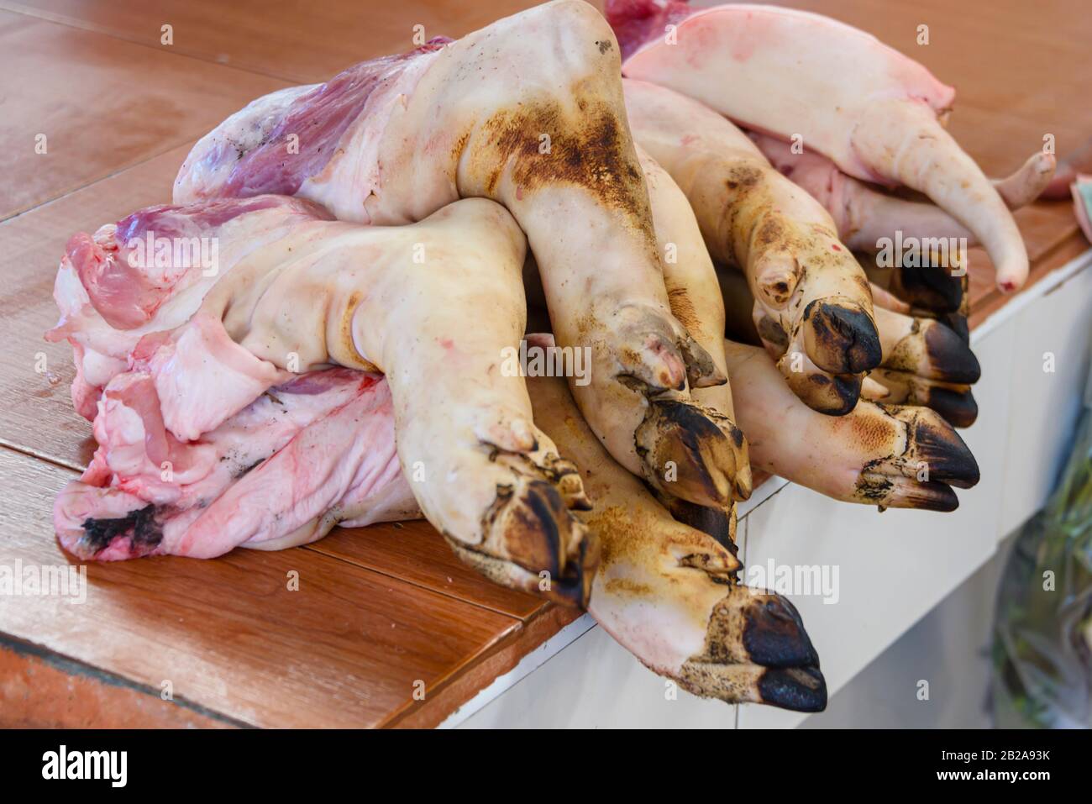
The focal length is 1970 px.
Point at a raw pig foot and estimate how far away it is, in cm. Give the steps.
Location: (679, 585)
Edges: (528, 382), (804, 710)
Apparent size = √((804 − 528)² + (710 − 382)²) = 429 px
Actual size ≈ 18.0 cm
Depth = focal length × actual size / apparent size = 1970 × 18.0 / 429 = 82.7 cm
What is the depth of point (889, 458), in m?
0.930
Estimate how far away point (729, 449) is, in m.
0.820
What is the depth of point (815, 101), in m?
1.111
